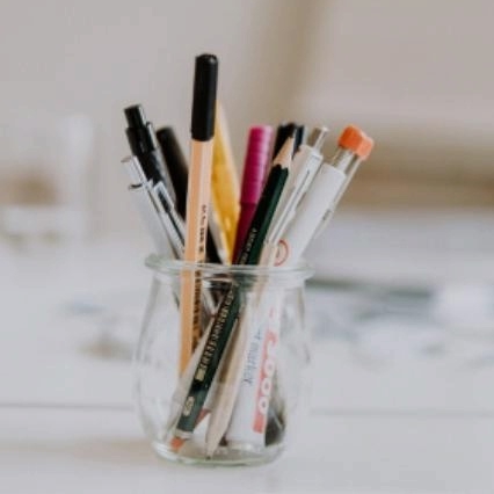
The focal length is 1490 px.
Before I go further, how long is the pen at pixel (198, 198)? [meters] It measures roughly 0.161 m.
Can you estimate how wide the clear glass container actually is? [meters] Around 0.089 m, I'd say.
What gripper opening do I need for the pen at pixel (198, 198)? [meters] 0.011 m
Distance of the clear glass container at pixel (239, 371) relative to the black marker at pixel (181, 191)? [meters] Looks like 0.108 m.
